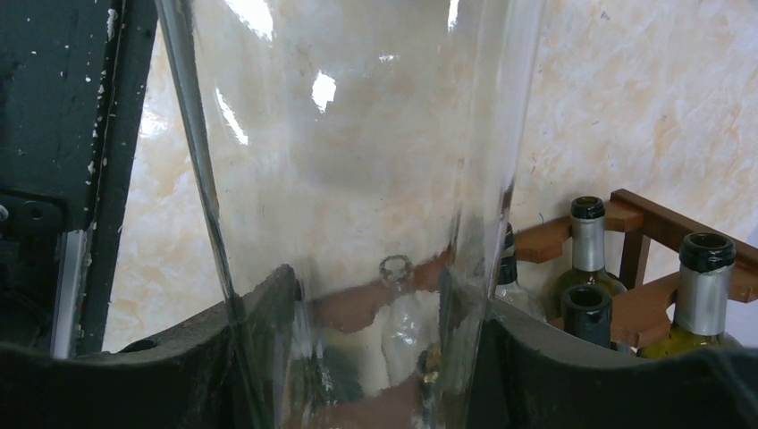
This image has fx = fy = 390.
Query: Hauling the black cap near (706, 250) over to the wine bottle near (585, 298), which side of the black cap near (706, 250) is the trailing side, left or right?
Result: right
Query: Would the NumPy slice img[:, :img.shape[1] // 2] include the wine bottle near (585, 298)?
Result: no
Query: If the left side of the image is trimmed away right up to the gripper, is the black cap near (706, 250) removed?
Result: no
